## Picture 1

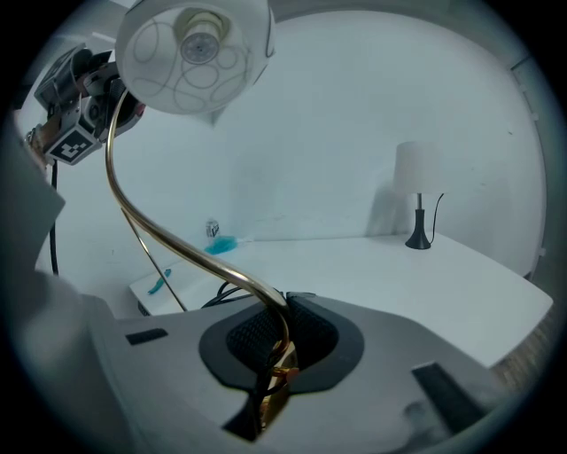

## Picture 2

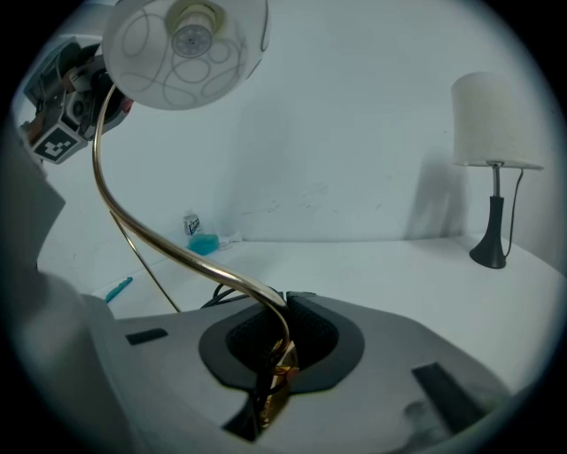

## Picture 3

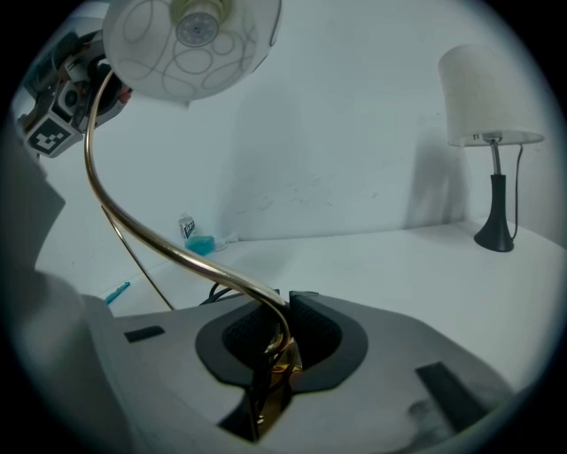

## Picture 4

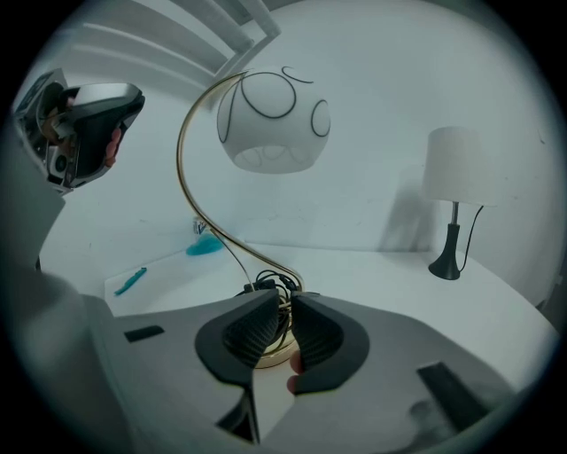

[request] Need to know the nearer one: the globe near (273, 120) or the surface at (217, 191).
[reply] the globe near (273, 120)
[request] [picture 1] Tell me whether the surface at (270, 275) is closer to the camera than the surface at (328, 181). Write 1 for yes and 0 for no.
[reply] 1
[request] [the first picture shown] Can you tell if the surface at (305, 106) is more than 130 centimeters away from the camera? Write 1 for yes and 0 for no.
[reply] 0
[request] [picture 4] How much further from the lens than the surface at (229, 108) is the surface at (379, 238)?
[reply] 34 centimeters
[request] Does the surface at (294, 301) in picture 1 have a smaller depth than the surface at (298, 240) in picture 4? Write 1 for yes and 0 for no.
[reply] 1
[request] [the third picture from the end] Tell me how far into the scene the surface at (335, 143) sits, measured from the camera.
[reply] 34 centimeters
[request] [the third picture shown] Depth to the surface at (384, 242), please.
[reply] 27 centimeters
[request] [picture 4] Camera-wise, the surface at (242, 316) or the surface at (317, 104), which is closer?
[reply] the surface at (242, 316)
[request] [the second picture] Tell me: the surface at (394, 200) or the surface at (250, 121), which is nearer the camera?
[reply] the surface at (394, 200)
